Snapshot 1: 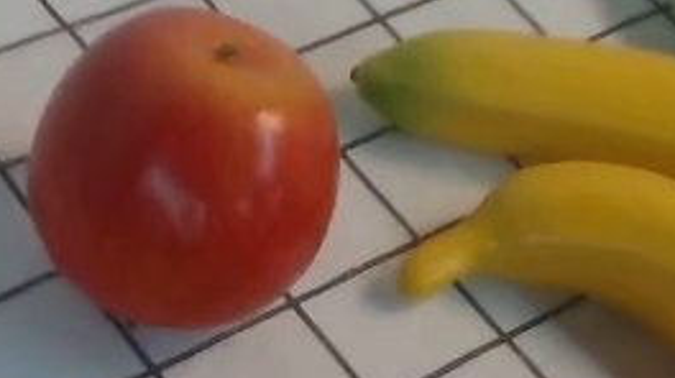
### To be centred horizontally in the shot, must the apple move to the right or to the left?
Right

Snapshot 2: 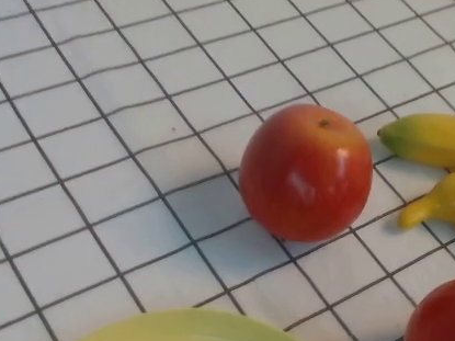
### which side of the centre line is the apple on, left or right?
Right

